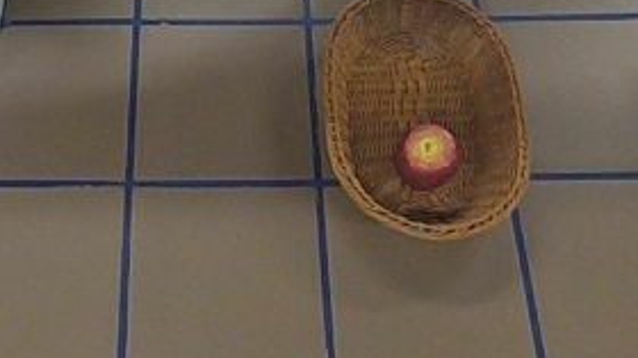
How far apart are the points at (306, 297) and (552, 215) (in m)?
0.324
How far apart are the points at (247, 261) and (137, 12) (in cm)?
38.6
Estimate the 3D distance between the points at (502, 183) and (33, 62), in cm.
62.7
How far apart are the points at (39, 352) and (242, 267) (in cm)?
25.3
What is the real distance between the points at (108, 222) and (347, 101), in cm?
34.2
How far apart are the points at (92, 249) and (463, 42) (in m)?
0.551
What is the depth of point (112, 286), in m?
1.000
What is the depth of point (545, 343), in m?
0.963
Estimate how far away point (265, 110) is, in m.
1.114
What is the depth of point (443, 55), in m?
1.132
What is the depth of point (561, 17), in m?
1.179
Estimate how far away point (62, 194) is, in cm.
105.6
